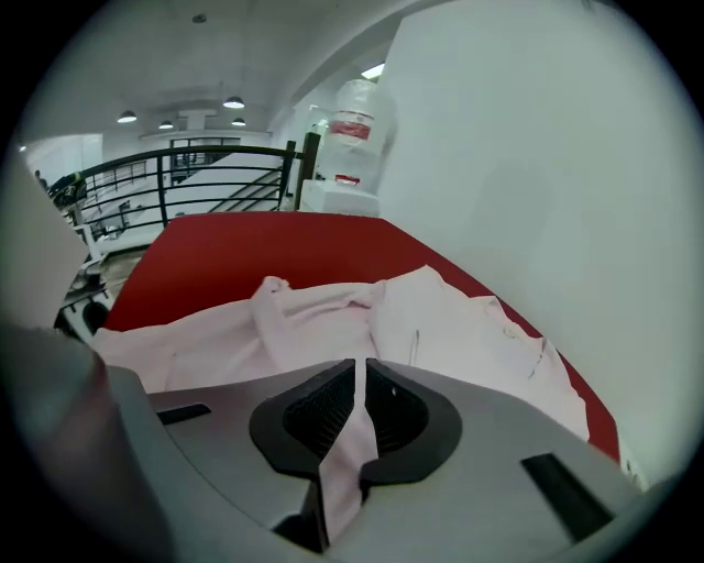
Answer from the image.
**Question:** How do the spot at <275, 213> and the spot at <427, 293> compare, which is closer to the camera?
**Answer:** The spot at <427, 293>.

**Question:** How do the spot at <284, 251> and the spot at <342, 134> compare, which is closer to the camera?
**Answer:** The spot at <284, 251>.

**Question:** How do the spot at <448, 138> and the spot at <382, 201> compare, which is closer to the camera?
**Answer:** The spot at <448, 138>.

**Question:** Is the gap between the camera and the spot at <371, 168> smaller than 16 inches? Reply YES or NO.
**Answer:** NO.

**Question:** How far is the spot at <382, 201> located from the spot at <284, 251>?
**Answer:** About 23 inches.

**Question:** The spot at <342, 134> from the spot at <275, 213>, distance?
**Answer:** About 16 inches.

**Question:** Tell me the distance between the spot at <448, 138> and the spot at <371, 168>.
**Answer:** About 13 inches.

